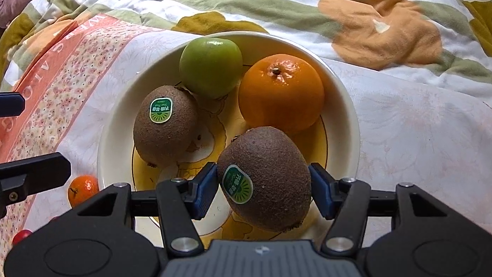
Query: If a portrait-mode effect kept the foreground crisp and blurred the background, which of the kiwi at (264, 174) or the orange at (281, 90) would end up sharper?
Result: the kiwi
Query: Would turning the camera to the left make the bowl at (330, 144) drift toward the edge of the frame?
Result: yes
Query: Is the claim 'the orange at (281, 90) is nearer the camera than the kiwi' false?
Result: yes
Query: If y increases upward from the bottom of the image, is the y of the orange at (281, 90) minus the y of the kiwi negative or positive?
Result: positive
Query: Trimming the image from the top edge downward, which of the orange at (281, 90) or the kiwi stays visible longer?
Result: the kiwi
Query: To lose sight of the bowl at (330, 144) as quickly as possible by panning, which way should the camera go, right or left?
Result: left
